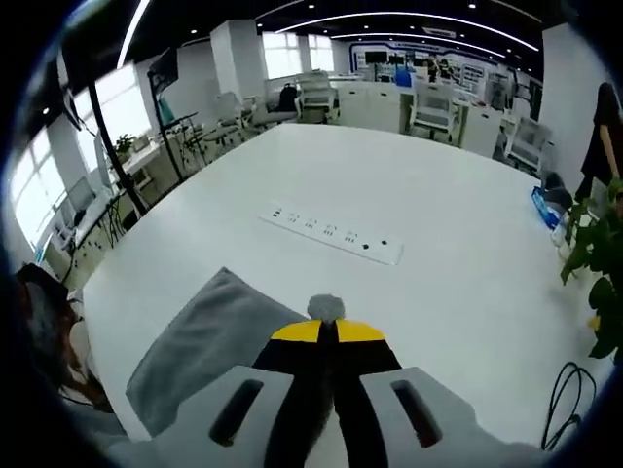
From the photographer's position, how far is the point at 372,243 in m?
0.351

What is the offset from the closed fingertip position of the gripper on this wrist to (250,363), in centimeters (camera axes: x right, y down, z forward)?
(-10.5, 12.7, 9.0)

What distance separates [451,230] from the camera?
0.347 m

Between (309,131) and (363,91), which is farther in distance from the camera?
(363,91)

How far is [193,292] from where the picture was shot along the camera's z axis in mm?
305

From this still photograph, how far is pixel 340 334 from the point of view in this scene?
93mm

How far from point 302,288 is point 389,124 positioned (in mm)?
2581

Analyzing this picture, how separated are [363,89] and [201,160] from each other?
2.583m

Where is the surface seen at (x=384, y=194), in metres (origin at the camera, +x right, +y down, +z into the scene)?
(0.144, -0.074, 0.448)

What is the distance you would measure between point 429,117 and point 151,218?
2647 mm

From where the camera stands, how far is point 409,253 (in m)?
0.324

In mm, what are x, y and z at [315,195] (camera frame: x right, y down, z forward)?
(-11, -73, 471)

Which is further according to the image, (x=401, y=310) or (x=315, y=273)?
(x=315, y=273)

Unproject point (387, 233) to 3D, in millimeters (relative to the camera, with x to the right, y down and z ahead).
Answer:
(124, 12, 364)

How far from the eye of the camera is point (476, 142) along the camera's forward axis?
1794mm

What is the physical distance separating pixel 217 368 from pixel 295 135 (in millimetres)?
851

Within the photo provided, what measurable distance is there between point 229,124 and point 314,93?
1.445 metres

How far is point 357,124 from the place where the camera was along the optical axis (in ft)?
8.191

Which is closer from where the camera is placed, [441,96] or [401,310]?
[401,310]

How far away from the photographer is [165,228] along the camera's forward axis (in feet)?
1.485

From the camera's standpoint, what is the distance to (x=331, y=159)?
1.975 ft

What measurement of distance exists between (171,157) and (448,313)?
212.2 centimetres

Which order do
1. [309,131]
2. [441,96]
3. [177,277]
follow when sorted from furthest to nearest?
[441,96], [309,131], [177,277]

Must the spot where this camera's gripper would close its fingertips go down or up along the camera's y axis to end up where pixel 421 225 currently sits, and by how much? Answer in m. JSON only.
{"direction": "up", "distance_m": 0.057}

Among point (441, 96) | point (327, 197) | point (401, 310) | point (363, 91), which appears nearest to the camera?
point (401, 310)

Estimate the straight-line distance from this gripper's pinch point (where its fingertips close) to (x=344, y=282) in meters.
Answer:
0.178

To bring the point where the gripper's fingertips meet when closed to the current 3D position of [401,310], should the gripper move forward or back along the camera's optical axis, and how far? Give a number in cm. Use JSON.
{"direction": "forward", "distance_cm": 12.8}
